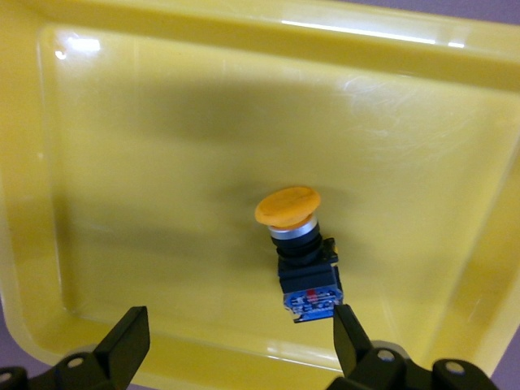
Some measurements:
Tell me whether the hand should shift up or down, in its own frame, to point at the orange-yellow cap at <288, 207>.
It's up.
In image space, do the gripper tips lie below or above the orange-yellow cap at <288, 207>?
The gripper tips appear below the orange-yellow cap at <288, 207> in the camera image.
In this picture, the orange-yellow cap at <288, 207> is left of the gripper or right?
Looks like right.
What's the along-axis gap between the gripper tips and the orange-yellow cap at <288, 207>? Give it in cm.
Looks like 1.4 centimeters.
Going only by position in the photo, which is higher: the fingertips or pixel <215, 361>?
In the photo, the fingertips appear higher than pixel <215, 361>.
